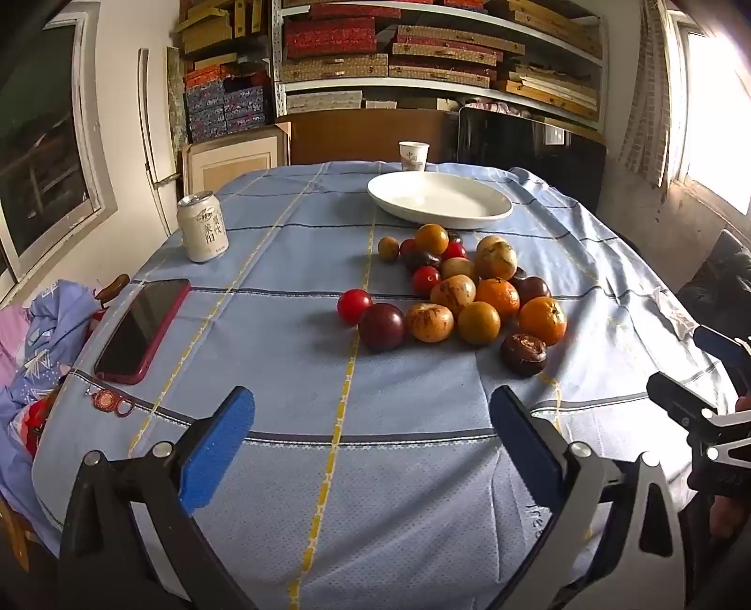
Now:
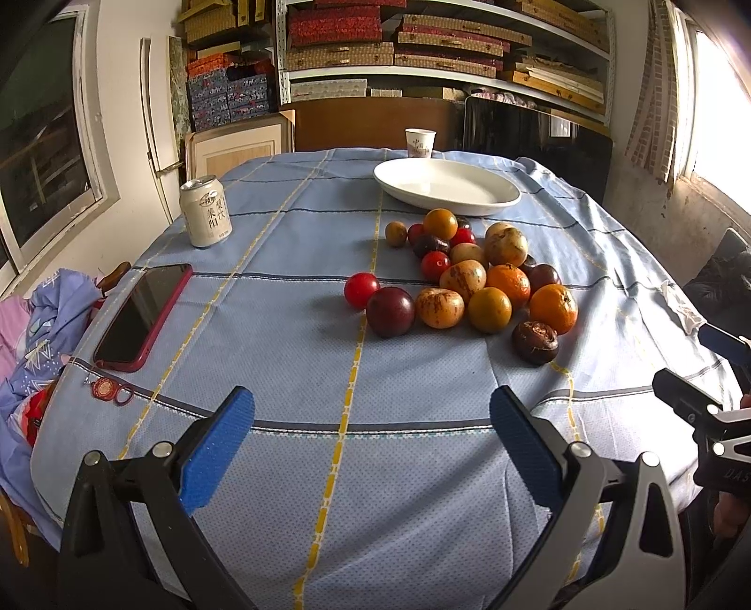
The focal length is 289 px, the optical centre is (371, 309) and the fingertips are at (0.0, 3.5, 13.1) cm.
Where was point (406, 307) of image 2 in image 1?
[396, 322]
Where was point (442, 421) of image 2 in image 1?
[431, 432]
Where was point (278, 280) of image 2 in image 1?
[274, 296]
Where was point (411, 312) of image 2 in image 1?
[402, 327]
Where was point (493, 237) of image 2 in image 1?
[483, 251]
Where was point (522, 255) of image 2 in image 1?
[512, 269]
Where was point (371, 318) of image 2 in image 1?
[363, 334]
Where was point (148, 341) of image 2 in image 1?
[148, 354]
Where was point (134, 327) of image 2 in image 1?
[134, 340]
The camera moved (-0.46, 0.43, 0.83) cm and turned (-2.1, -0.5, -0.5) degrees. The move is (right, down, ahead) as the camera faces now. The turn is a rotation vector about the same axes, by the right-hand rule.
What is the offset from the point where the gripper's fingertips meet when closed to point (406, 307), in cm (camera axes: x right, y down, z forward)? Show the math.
In image 1: (396, 322)
Lens distortion: small
Without the rotation = (396, 322) rotated by (2.1, 0.5, 0.5) degrees = (398, 312)
Disparity in x = 398 - 406 = -8 px, too small to triangulate
Estimated depth ≈ 22.3 cm
Right of the camera = (x - centre x) * depth / focal length = (406 - 371) * 22.3 / 289 = 2.7 cm
Down from the camera = (y - centre y) * depth / focal length = (307 - 309) * 22.3 / 289 = -0.2 cm
From the fingertips = (right, down, depth) - fingertips = (2.7, -0.2, 22.3) - (0.0, 3.5, 13.1) = (2.7, -3.7, 9.2) cm
Between the fingers? no
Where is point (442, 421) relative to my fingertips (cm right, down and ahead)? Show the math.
In image 1: (431, 432)
Lens distortion: too large to triangulate
Estimated depth ≈ 16.3 cm
Right of the camera ≈ 4.4 cm
Down from the camera ≈ 6.8 cm
From the fingertips = (right, down, depth) - fingertips = (4.4, 6.8, 16.3) - (0.0, 3.5, 13.1) = (4.4, 3.3, 3.2) cm
Between the fingers? no
